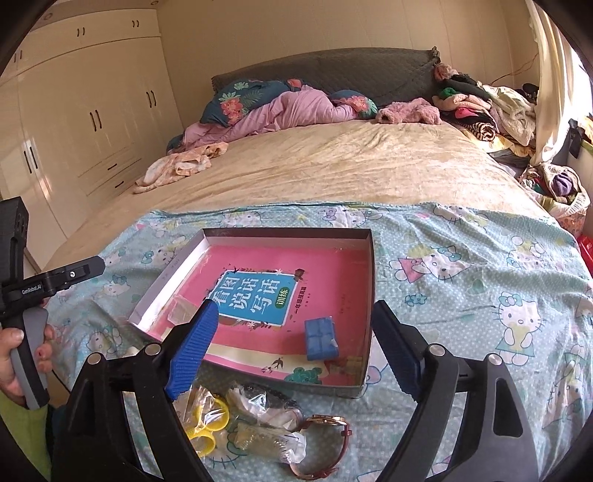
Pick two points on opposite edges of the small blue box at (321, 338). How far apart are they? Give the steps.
True size ≈ 2.9 cm
Opposite edges: (305, 340), (335, 337)
Apparent size = √((335 - 305)² + (340 - 337)²) = 30 px
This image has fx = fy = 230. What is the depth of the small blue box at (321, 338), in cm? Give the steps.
Distance = focal length × true size / apparent size = 230 × 2.9 / 30 = 22.2 cm
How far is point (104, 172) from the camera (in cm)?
154.4
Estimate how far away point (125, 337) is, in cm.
25.7
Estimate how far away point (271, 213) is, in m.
0.468
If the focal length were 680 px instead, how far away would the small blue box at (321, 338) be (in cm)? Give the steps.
Distance = focal length × true size / apparent size = 680 × 2.9 / 30 = 65.7 cm
